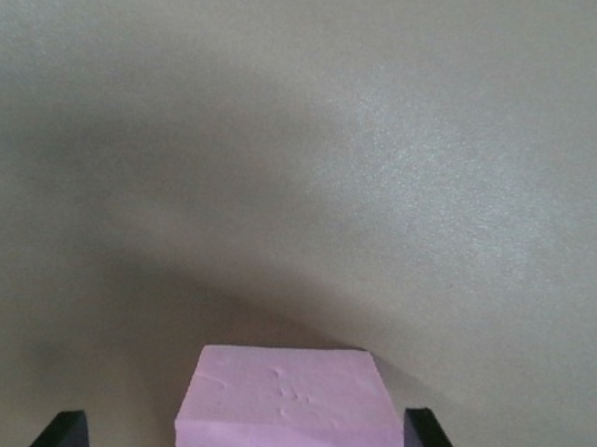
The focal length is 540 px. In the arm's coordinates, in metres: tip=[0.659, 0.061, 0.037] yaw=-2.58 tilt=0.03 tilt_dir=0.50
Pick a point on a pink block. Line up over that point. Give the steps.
Pink block: at (289, 433)
Going straight down, the gripper lands at: (246, 415)
Error right in the image ≈ 0.013 m
Error up in the image ≈ 0.006 m (as if seen from straight overhead; perspective puts the point's pixel below the landing spot)
Image right, in the arm's axes = (cos(yaw), sin(yaw)) = (cos(-2.58), sin(-2.58)) = (-0.846, -0.533)
Image up, in the arm's axes = (-sin(yaw), cos(yaw)) = (0.533, -0.846)
Move = error right × image right + error up × image up = 0.013 × (-0.846, -0.533) + 0.006 × (0.533, -0.846) = (-0.008, -0.012) m
Goal = tip + move = (0.659, 0.061) + (-0.008, -0.012) = (0.651, 0.049) m
Length of the move = √((-0.008)² + (-0.012)²) = 0.014 m
Lined up already (within 0.02 m)? 0.014 < 0.02, so yes
